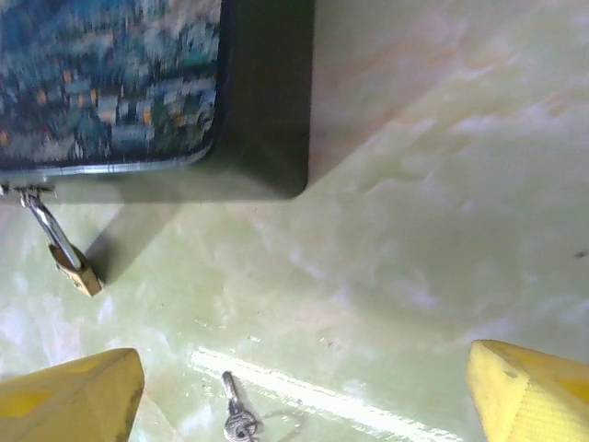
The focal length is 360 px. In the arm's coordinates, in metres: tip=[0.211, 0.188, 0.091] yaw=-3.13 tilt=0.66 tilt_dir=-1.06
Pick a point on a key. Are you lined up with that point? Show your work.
Key: at (240, 425)
Going straight down, the gripper lands at: (363, 321)
Offset right in the picture ≈ -0.066 m
Offset up in the picture ≈ -0.054 m
Picture right, in the arm's axes = (cos(yaw), sin(yaw)) = (cos(-3.13), sin(-3.13)) = (-1.000, -0.012)
Picture up, in the arm's axes = (-sin(yaw), cos(yaw)) = (0.012, -1.000)
Move = offset right × picture right + offset up × picture up = -0.066 × (-1.000, -0.012) + (-0.054) × (0.012, -1.000) = (0.065, 0.055) m
Goal = tip + move = (0.211, 0.188) + (0.065, 0.055) = (0.276, 0.243) m
Distance to move = √(0.065² + 0.055²) = 0.085 m
Lined up (within 0.02 m)? 0.085 ≥ 0.02, so no
